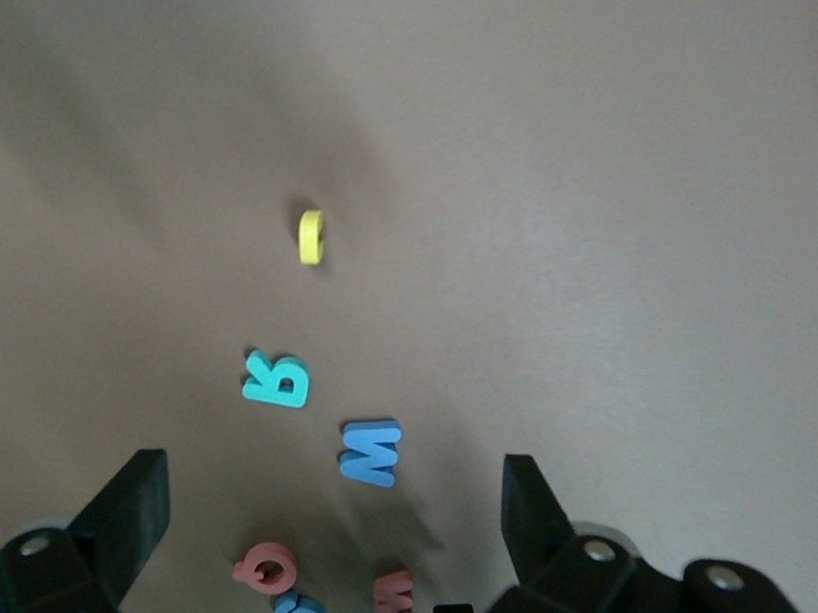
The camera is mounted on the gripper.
Q1. If pixels are streamed from the bottom row upward, does the yellow letter located at [312, 236] arrive after the teal letter located at [277, 379]?
A1. yes

Q2. Say someone nudges the teal letter located at [277, 379] straight away from the middle of the picture. Would it slide right or left?
A2. left

Q3. If the photo is trimmed a little at a time from the top, which of the yellow letter located at [312, 236] or the teal letter located at [277, 379] gets cut off first?
A3. the yellow letter

